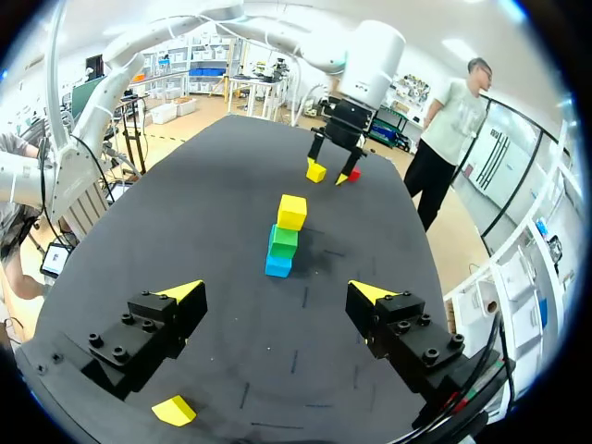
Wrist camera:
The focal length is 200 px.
Input: Could you estimate how far the surface at (213,284) is from the camera, in cm? Use a full sentence.
Output: In camera coordinates, the surface at (213,284) has a depth of 23.2 centimetres.
Input: How far back from the lens is the surface at (140,302), in cm? Use a full sentence.
Output: Seen from the camera, the surface at (140,302) lies at a depth of 6.1 centimetres.
Input: What's the range from the camera to the surface at (141,80), in cm? Use a full sentence.
Output: Seen from the camera, the surface at (141,80) lies at a depth of 179.0 centimetres.
Input: Figure out whether the surface at (330,64) or the surface at (404,216) is nearer the camera. Use a full sentence.
Output: Depth-wise, of the surface at (404,216) and the surface at (330,64), the nearer is the surface at (330,64).
Input: What distance is the surface at (242,104) from the camera at, in cm? Use a full sentence.
Output: Relative to the camera, the surface at (242,104) sits at a depth of 312.2 centimetres.
Input: So how far away from us is the surface at (257,55) in this picture, in cm? Use a full sentence.
Output: From the viewpoint of this photo, the surface at (257,55) is 280.5 centimetres away.
